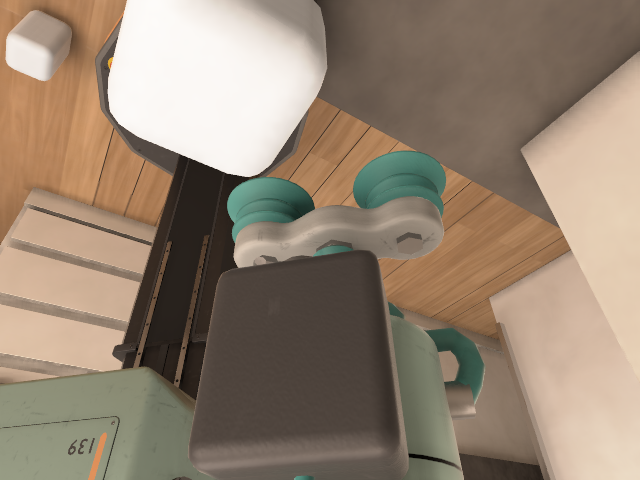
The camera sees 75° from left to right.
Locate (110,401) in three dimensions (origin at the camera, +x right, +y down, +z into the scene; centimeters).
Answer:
(-25.3, 19.5, 50.4)

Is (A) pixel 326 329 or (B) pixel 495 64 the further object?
(B) pixel 495 64

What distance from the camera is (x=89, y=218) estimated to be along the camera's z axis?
5.716ft

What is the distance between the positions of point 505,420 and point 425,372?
2.79 m

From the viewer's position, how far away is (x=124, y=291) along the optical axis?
1646 mm

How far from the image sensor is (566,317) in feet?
6.53

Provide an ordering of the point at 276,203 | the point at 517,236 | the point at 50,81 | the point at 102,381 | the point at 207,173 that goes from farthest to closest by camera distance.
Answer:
the point at 517,236
the point at 50,81
the point at 207,173
the point at 102,381
the point at 276,203

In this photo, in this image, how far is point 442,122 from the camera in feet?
1.41

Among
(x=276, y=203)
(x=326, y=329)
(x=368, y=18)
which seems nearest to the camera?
(x=326, y=329)

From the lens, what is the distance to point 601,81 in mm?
396

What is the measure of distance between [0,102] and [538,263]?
2.40 m

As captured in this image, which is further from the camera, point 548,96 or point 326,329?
point 548,96

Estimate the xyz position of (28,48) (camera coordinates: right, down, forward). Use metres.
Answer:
(-0.756, -0.497, 1.083)

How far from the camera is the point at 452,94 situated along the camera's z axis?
40.4 cm

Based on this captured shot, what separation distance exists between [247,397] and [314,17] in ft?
0.95

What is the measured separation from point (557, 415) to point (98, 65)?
2.20m

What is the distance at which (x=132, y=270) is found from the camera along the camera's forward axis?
171.3 centimetres

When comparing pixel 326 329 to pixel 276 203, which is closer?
pixel 326 329

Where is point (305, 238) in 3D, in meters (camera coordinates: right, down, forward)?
(-0.005, 0.000, 0.133)

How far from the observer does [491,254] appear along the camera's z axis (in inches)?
82.68

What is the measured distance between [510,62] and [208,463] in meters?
0.42

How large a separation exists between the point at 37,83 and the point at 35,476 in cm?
131.2

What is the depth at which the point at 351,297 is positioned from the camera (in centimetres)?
7.1
